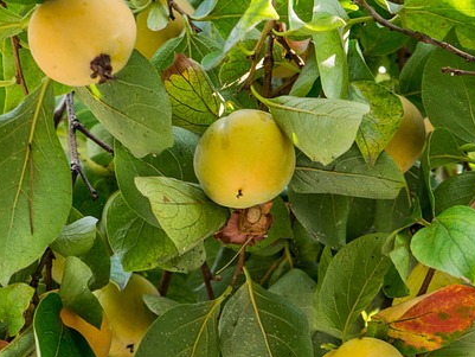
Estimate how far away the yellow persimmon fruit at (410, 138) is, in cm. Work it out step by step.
Edge pixels: (416, 107), (399, 170)
True size ≈ 4.2 cm
Apparent size = √((416 − 399)² + (170 − 107)²) = 65 px
Focal length ≈ 1170 px
Distance = focal length × true size / apparent size = 1170 × 4.2 / 65 = 75.6 cm
